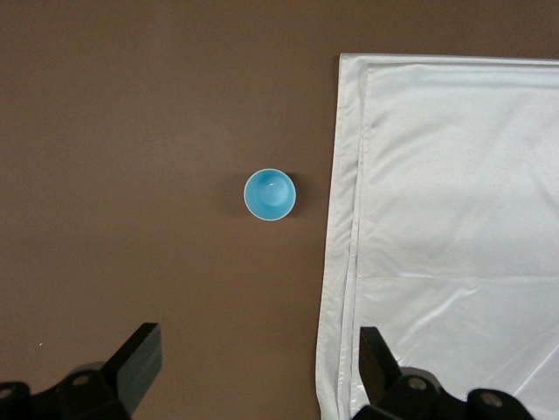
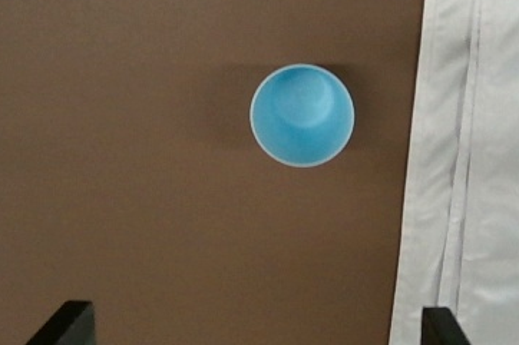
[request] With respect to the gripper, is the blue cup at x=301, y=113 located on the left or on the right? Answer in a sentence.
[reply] Measured against the claw, the blue cup at x=301, y=113 lies right.
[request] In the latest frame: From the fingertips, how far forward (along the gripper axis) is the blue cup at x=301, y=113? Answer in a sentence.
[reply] Only counting the approach direction, the blue cup at x=301, y=113 is forward of the fingertip plane by 32.5 cm.
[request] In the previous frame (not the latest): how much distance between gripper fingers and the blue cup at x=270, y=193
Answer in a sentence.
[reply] The blue cup at x=270, y=193 is located 42.0 cm from the end effector's fingertips.
